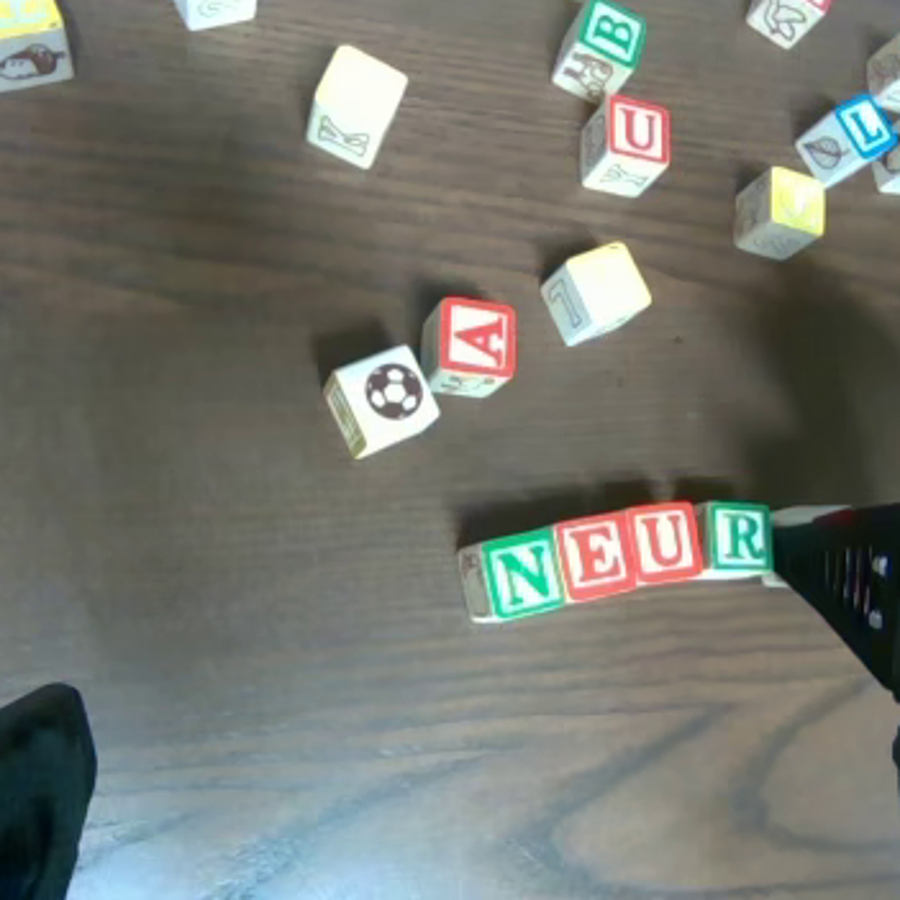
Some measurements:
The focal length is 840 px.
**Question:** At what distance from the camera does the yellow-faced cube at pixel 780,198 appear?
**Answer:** Roughly 38.6 cm from the viewpoint.

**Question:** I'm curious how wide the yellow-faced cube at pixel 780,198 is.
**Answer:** Probably around 4.1 cm.

